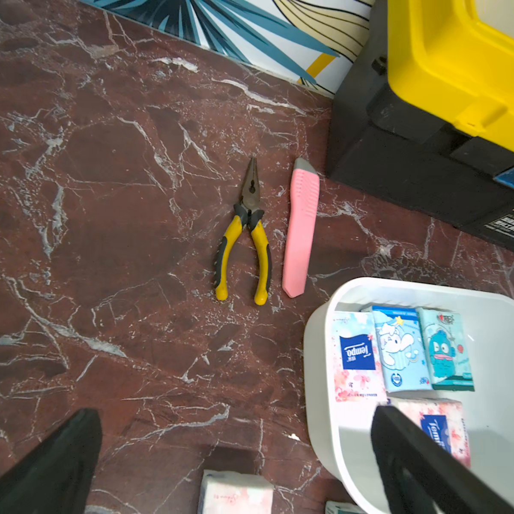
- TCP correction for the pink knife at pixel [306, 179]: right 82 millimeters and up 11 millimeters
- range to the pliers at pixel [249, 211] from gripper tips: 233 millimeters
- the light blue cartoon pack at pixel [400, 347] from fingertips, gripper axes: right 159 millimeters, down 111 millimeters and forward 148 millimeters
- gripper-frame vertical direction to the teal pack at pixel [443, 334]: down
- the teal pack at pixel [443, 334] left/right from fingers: right 211 millimeters
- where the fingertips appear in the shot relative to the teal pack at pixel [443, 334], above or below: below
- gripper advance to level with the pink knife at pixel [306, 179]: 275 millimeters
